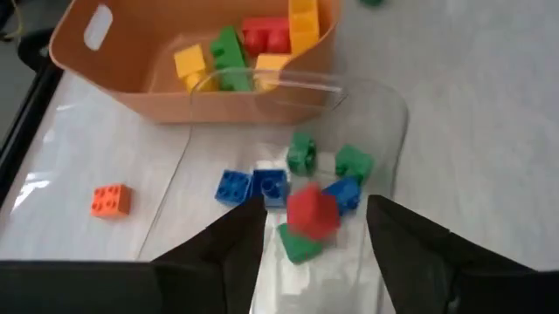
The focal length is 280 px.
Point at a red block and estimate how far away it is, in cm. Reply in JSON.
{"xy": [313, 216], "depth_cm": 22.8}
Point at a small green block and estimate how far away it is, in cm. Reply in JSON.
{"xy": [303, 249], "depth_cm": 24.7}
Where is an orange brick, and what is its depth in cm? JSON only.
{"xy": [111, 195], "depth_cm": 30.9}
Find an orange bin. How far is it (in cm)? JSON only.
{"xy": [158, 26], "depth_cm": 39.3}
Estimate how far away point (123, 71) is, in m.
0.353
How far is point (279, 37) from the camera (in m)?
0.361
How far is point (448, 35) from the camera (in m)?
0.353
